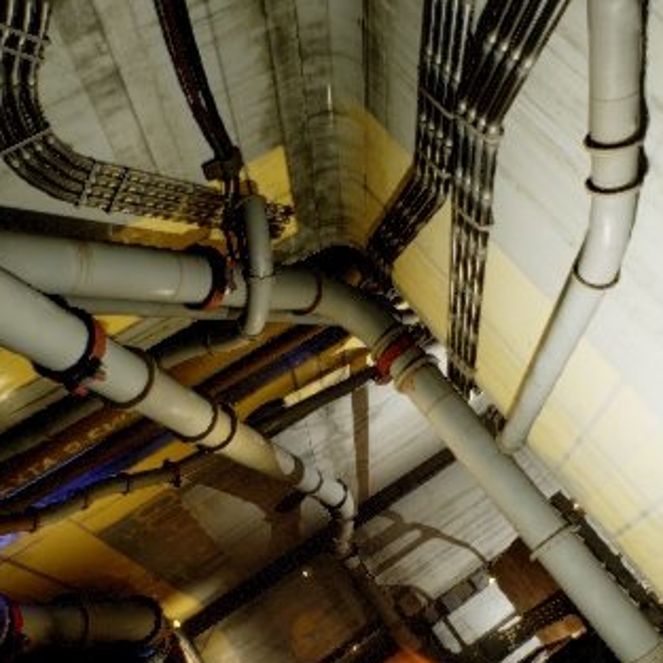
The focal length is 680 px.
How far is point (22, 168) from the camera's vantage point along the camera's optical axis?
5570mm

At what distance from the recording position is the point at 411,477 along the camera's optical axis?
19229 mm

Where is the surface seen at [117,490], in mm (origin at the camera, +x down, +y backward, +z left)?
(2288, -9388, 3005)

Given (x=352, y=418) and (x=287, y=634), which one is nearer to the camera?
(x=352, y=418)

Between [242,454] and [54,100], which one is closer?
[54,100]

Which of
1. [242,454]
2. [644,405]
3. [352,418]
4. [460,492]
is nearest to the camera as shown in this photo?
[644,405]

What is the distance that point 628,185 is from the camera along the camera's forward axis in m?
4.01

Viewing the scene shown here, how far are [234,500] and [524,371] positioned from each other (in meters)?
8.27

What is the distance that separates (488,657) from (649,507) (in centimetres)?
1317

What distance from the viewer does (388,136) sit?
6.67 m

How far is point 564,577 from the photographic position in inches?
267

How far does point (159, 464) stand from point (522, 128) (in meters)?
7.63

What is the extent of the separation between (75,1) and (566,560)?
6485 mm

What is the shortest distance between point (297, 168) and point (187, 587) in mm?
11624

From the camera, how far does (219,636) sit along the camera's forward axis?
57.1 ft

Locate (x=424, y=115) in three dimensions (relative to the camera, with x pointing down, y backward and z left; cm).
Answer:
(-166, -574, -76)

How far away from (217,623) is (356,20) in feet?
52.3

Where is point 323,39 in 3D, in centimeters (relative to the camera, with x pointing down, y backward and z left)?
(-248, -643, 6)

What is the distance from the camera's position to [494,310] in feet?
21.3

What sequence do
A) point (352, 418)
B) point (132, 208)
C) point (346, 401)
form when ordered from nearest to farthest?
point (132, 208), point (346, 401), point (352, 418)

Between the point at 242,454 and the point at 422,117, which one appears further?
the point at 242,454

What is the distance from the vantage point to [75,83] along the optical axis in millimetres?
5453

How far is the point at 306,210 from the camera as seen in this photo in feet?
26.5
